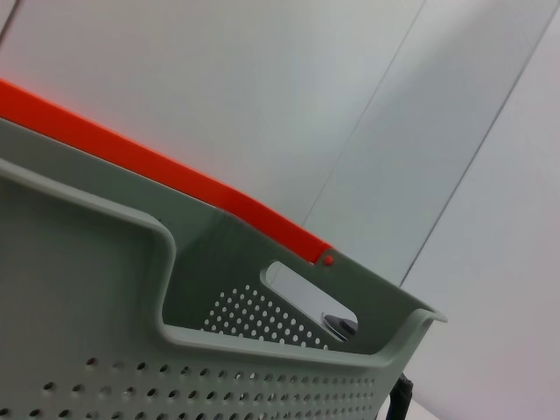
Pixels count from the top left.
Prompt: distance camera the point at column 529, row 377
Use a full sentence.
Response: The photo places the point at column 529, row 377 at a depth of 82.2 centimeters.

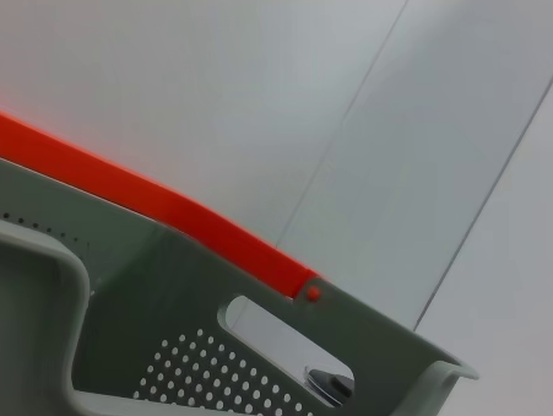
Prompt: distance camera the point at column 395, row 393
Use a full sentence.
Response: The photo places the point at column 395, row 393 at a depth of 40.8 centimeters.

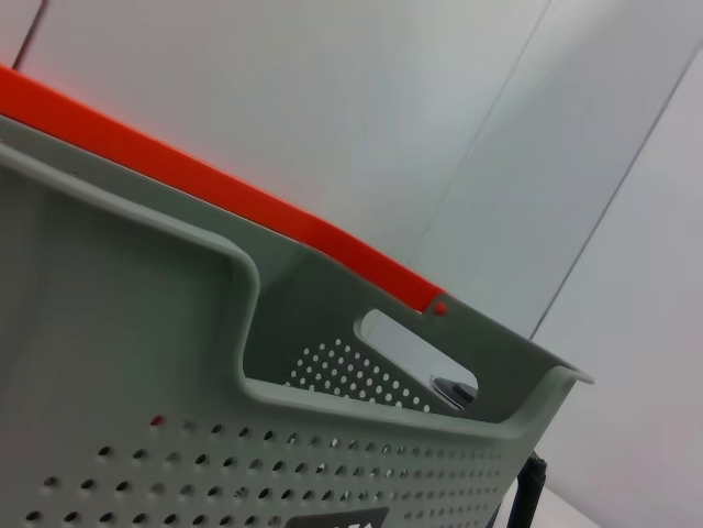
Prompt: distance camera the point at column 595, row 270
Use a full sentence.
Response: The photo places the point at column 595, row 270 at a depth of 91.3 centimeters.

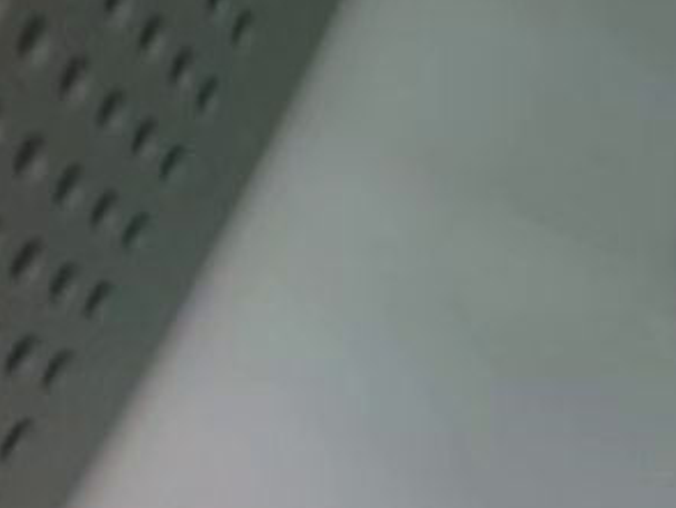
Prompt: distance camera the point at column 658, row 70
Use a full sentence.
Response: The photo places the point at column 658, row 70 at a depth of 21.7 centimeters.

